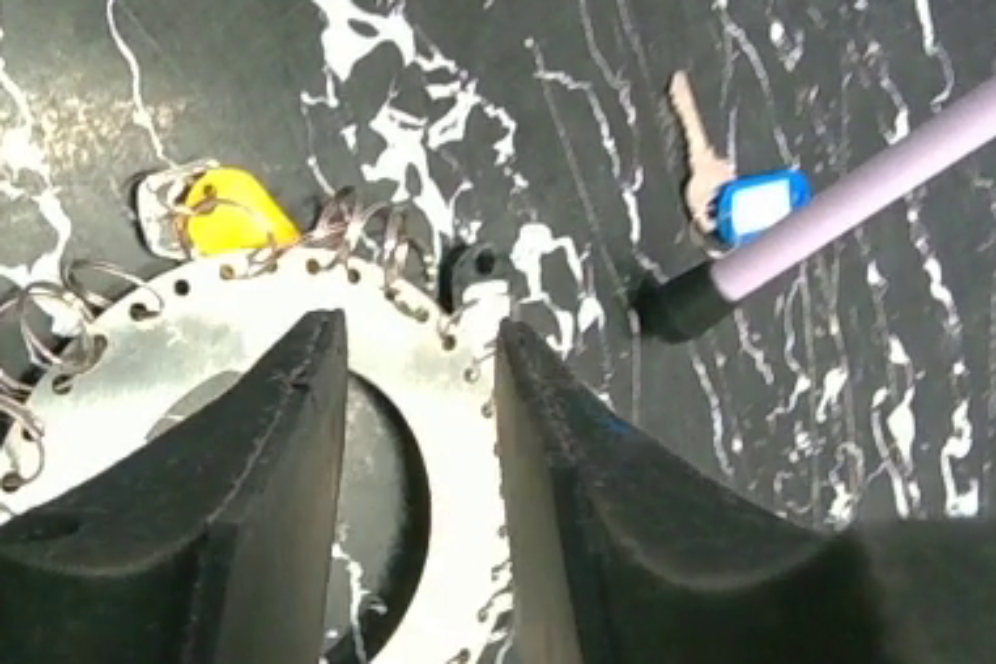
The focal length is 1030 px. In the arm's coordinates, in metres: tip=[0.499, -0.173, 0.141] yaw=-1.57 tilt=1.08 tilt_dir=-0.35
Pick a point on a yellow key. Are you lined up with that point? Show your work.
Yellow key: pixel (231, 213)
Going straight down, the gripper lands at: (170, 327)
Offset right in the picture ≈ 0.014 m
Offset up in the picture ≈ 0.028 m
Picture right, in the arm's axes = (cos(yaw), sin(yaw)) = (cos(-1.57), sin(-1.57)) = (0.001, -1.000)
Picture up, in the arm's axes = (-sin(yaw), cos(yaw)) = (1.000, 0.001)
Move = offset right × picture right + offset up × picture up = 0.014 × (0.001, -1.000) + 0.028 × (1.000, 0.001) = (0.028, -0.014) m
Target = tip + move = (0.499, -0.173) + (0.028, -0.014) = (0.527, -0.187) m
Length of the move = √(0.028² + (-0.014)²) = 0.031 m
Lined up (within 0.02 m)? 0.031 ≥ 0.02, so no
